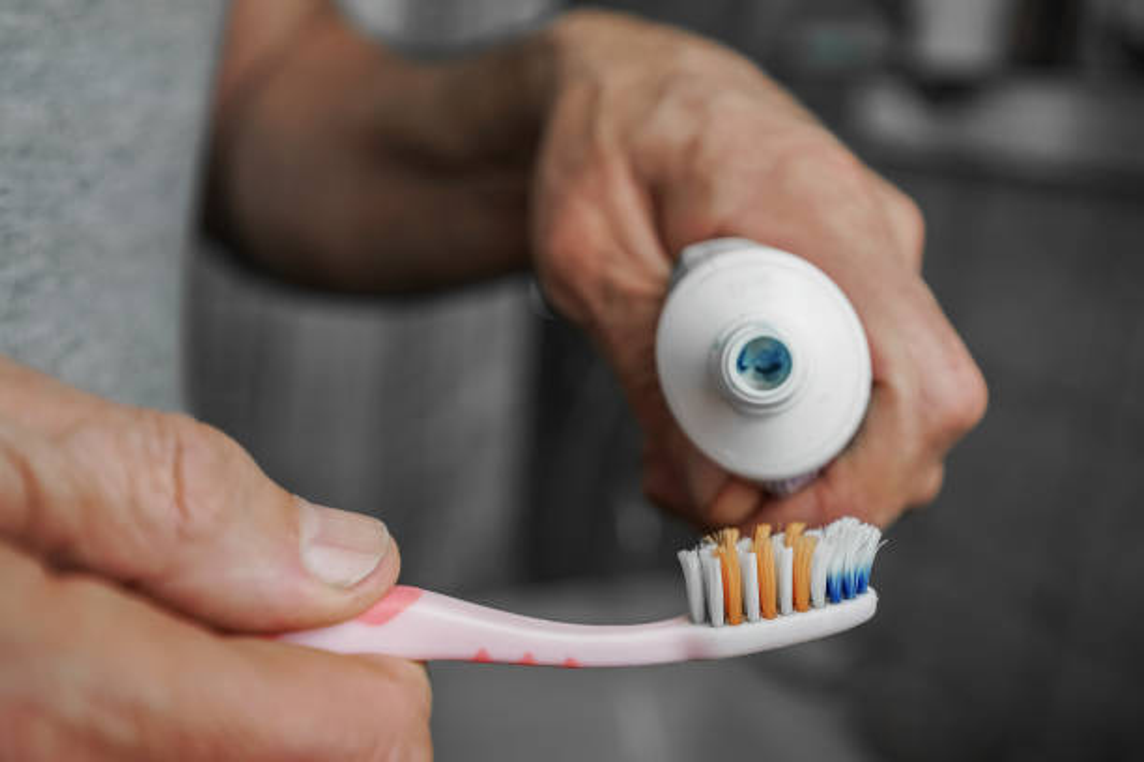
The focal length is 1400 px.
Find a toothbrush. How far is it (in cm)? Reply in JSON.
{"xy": [711, 626], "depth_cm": 20.3}
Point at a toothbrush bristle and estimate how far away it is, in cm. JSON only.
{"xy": [778, 570], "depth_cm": 20.3}
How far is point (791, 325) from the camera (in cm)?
20.4
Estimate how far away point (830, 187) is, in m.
0.224
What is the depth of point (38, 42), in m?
0.215
